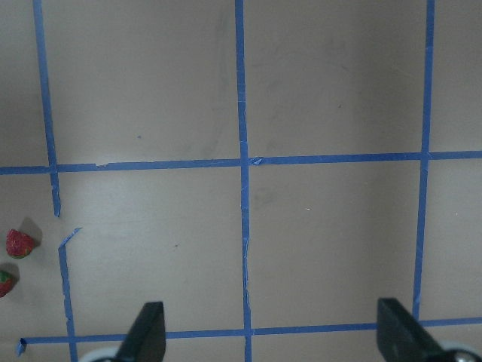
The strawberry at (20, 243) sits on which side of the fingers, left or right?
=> left
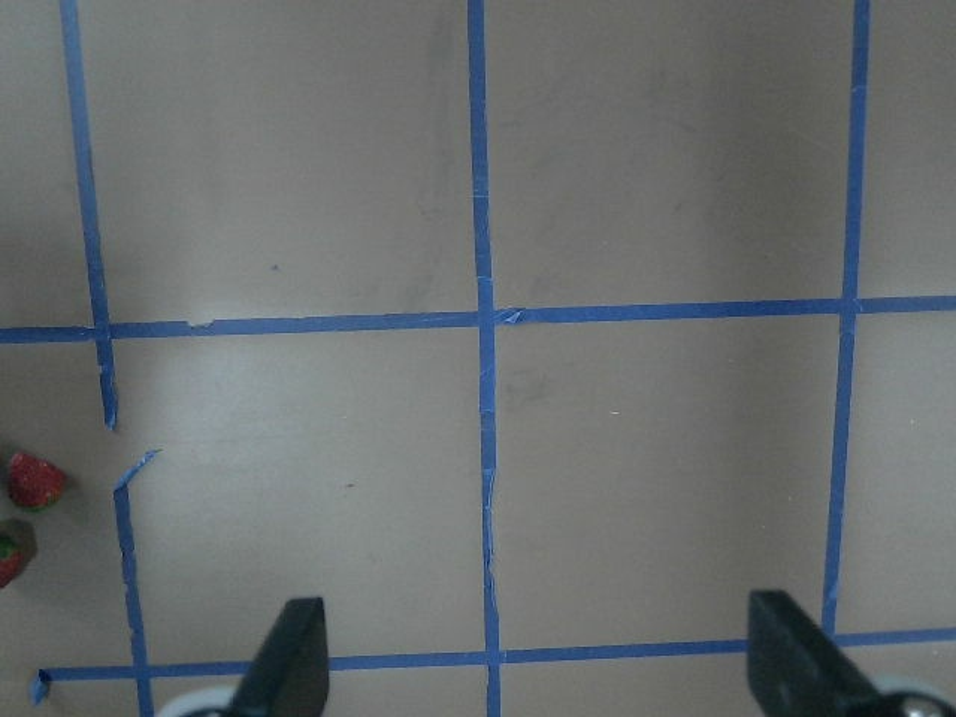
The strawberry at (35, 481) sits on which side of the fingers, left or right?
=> left
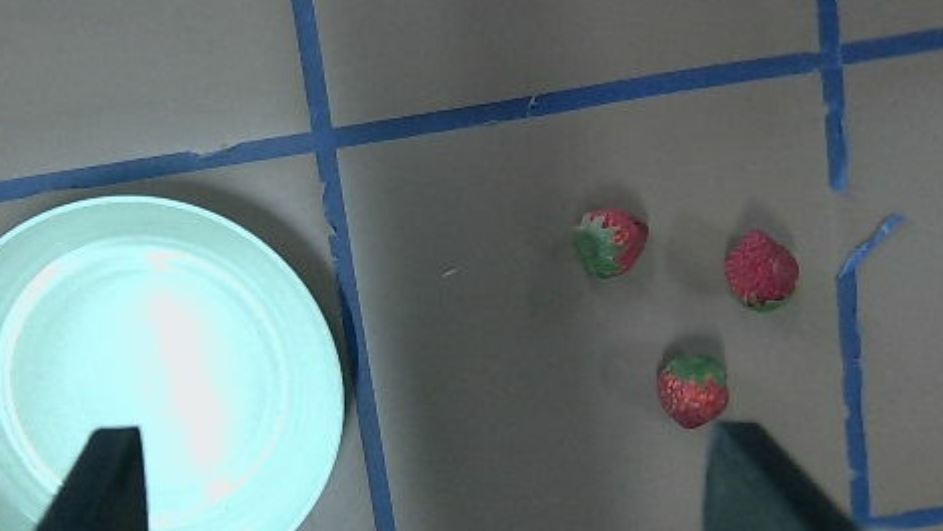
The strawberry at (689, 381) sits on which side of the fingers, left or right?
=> right
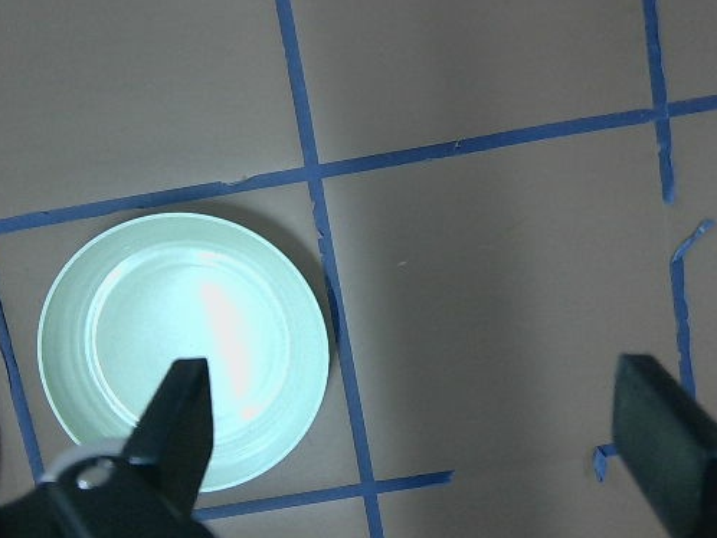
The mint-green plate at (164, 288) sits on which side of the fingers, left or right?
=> left
